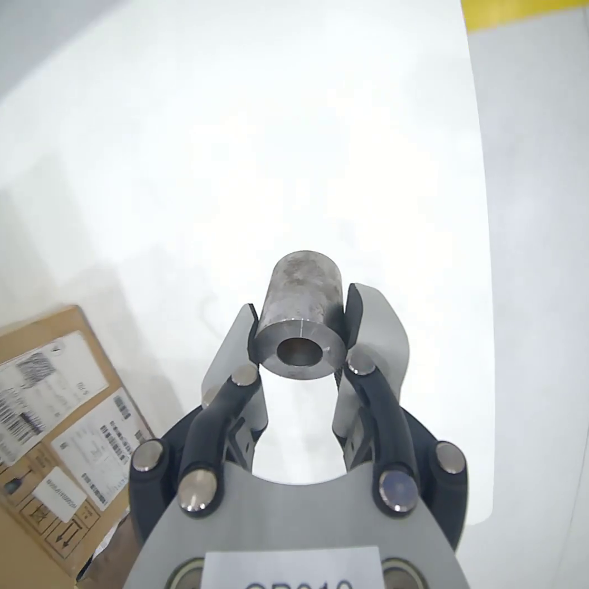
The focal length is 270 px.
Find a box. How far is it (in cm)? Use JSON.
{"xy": [52, 426], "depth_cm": 24.2}
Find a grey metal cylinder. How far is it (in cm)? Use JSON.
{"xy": [297, 342], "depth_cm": 11.0}
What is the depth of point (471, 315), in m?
0.220
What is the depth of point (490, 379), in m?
0.236
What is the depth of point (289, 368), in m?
0.108
